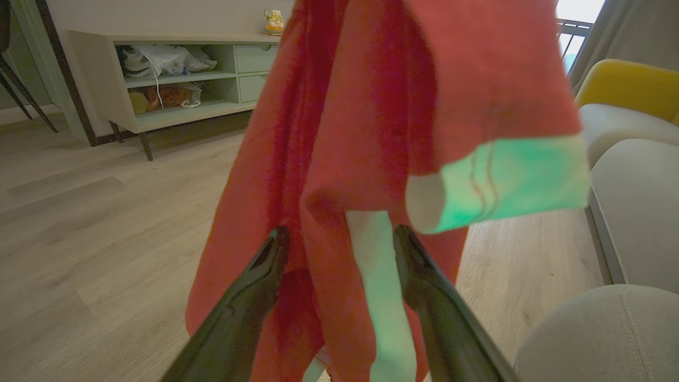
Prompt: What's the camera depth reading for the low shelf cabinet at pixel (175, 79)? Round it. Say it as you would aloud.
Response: One hundred twenty-three centimetres

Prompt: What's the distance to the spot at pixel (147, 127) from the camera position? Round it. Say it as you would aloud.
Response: One hundred twenty centimetres

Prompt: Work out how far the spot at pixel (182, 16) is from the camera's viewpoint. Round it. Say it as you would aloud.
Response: One hundred forty-five centimetres

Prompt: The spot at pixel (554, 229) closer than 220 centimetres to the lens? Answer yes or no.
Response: Yes

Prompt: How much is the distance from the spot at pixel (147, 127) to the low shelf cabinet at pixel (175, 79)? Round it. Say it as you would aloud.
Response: Twenty-six centimetres

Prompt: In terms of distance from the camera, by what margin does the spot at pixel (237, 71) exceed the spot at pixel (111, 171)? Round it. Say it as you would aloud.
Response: Twenty-eight centimetres

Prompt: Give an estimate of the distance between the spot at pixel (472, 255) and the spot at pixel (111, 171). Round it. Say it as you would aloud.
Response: One hundred fifty-two centimetres

